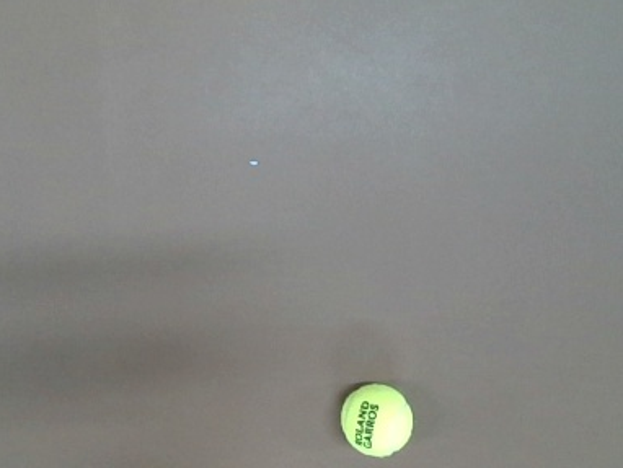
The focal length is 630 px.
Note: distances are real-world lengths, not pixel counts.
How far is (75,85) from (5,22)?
85 mm

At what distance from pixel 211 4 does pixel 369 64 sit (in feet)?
0.51

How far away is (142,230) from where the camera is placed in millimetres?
601

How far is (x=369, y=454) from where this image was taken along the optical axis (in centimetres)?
59.9

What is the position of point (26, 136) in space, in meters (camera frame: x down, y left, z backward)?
(-0.093, 0.270, -0.578)

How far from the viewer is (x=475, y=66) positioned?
0.61m

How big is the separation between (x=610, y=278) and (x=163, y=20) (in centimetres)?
50.0

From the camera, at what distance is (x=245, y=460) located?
0.64m

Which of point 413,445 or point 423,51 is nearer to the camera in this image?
point 423,51

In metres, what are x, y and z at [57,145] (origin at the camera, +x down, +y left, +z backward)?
(-0.084, 0.241, -0.582)

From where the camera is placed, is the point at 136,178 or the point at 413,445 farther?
the point at 413,445

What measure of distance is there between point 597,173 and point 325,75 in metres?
0.28

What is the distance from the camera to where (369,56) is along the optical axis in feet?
1.97

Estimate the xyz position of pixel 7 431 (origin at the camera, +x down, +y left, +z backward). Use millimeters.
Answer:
(203, 313, -613)

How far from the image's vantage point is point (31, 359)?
0.61 m

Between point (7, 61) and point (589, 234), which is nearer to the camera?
point (7, 61)

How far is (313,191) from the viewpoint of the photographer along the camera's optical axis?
2.009 feet

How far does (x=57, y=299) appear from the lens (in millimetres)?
601

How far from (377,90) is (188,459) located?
414 mm

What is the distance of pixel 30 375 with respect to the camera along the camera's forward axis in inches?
23.93

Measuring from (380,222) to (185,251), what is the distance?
7.56 inches
